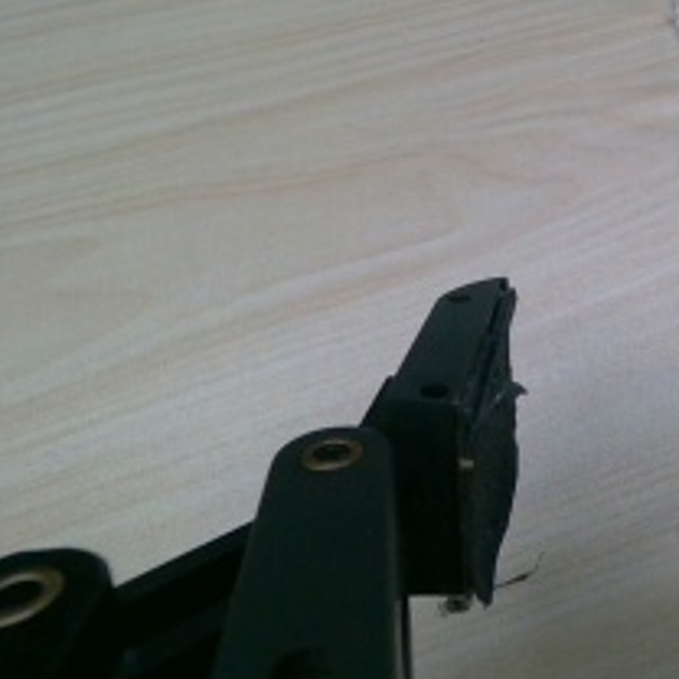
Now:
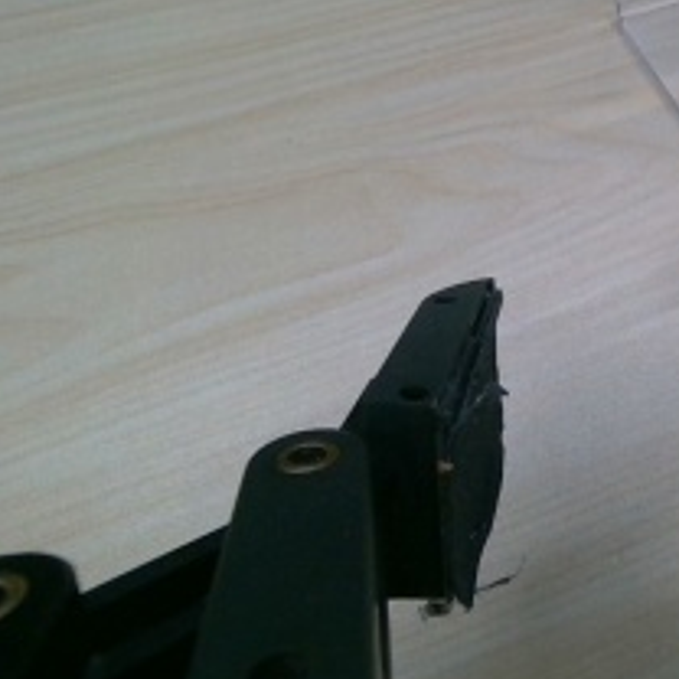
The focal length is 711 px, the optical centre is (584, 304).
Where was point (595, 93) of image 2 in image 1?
[650, 83]
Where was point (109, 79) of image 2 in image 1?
[176, 63]
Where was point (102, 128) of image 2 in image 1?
[170, 110]
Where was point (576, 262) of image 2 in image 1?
[632, 248]
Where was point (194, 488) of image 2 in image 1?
[260, 456]
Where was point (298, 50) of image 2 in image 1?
[358, 37]
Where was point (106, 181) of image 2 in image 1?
[174, 160]
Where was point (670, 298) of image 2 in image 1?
out of view
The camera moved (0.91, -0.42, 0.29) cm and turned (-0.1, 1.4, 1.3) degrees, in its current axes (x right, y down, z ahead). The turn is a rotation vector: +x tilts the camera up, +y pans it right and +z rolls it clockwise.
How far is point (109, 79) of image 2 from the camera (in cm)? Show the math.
Match in image 1: (176, 63)
Lens distortion: small
Without the rotation = (176, 63) rotated by (0.1, -1.4, -1.3) degrees = (147, 68)
Parallax in x = 147 − 109 = 38 px
Pixels from centre = 147 − 584 = -437 px
Depth = (focal length × move right − pixels from centre × move ahead) / parallax = (711 × 0.91 − (-437) × 0.29) / 38 = (647.01 − (-126.73)) / 38 = 773.74 / 38 = 20.4 cm
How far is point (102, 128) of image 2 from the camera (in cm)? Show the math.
Match in image 1: (170, 110)
Lens distortion: small
Without the rotation = (170, 110) rotated by (0.1, -1.4, -1.3) degrees = (142, 116)
Parallax in x = 142 − 102 = 40 px
Pixels from centre = 142 − 584 = -442 px
Depth = (focal length × move right − pixels from centre × move ahead) / parallax = (711 × 0.91 − (-442) × 0.29) / 40 = (647.01 − (-128.18)) / 40 = 775.19 / 40 = 19.4 cm
